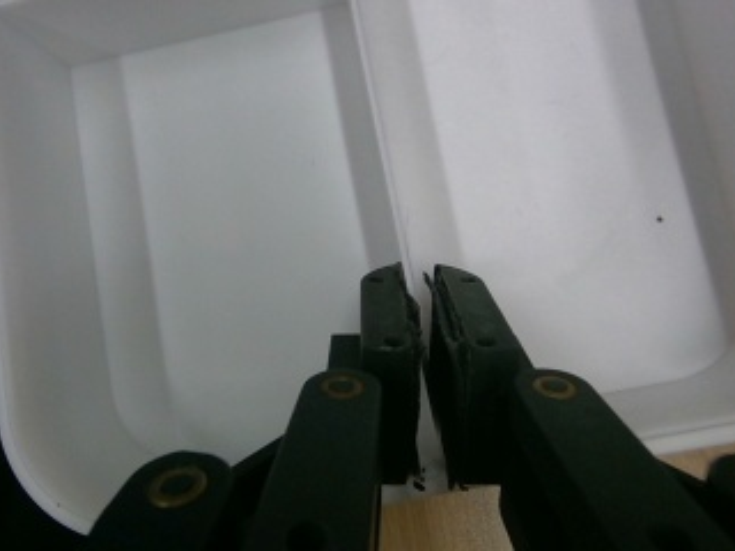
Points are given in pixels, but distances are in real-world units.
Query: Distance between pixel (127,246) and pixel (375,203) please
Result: Approximately 5.7 cm.
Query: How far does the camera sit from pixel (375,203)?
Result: Approximately 10.4 cm.
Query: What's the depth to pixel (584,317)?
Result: Approximately 9.9 cm.
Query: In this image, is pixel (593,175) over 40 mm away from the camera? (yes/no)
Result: Yes.
